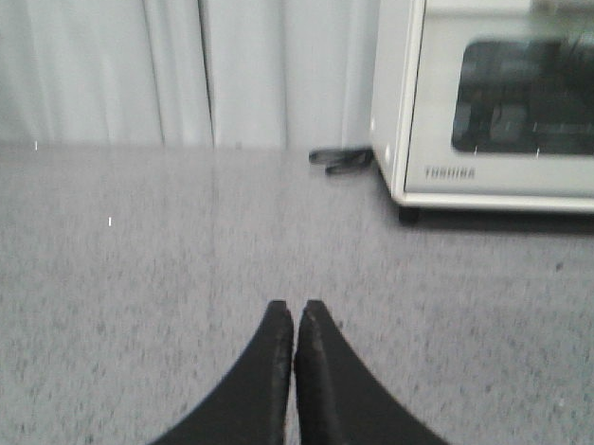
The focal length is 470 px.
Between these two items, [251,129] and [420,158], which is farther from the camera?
[251,129]

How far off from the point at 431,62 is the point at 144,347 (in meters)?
0.283

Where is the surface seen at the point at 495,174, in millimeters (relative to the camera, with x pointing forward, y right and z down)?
(383, 163, -39)

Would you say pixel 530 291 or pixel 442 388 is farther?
pixel 530 291

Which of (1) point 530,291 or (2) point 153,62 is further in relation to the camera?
(2) point 153,62

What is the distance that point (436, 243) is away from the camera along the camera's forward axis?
38.7cm

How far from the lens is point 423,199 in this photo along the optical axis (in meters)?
0.382

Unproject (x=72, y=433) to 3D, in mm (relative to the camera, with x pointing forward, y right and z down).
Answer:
(212, -99, 93)

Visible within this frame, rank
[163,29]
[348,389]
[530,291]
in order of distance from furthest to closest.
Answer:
[163,29] → [530,291] → [348,389]

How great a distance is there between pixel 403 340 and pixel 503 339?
0.058 metres

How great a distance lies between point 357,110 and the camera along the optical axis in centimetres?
64.1

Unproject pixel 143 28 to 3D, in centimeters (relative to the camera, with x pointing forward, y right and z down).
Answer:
(61.4, -20.4, -25.7)

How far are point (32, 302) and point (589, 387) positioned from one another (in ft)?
1.067

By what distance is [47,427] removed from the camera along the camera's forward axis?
0.216 m

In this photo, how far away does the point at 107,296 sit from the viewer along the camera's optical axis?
1.024 feet

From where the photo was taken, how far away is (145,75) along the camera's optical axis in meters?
0.639

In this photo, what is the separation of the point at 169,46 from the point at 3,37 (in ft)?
0.757

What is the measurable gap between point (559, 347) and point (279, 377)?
0.245 m

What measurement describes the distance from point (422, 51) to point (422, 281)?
0.172 m

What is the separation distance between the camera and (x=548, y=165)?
0.377m

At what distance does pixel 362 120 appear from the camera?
0.647 m

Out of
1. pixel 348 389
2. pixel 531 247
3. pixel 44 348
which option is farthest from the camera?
pixel 531 247

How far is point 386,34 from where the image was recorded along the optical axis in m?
0.468
